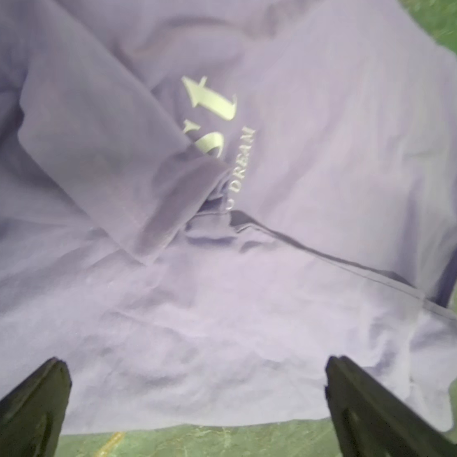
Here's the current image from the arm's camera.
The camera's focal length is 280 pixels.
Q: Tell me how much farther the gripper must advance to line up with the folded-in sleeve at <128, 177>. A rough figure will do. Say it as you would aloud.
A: nine centimetres
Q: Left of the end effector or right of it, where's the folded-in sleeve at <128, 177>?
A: left
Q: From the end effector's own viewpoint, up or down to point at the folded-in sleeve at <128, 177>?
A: up
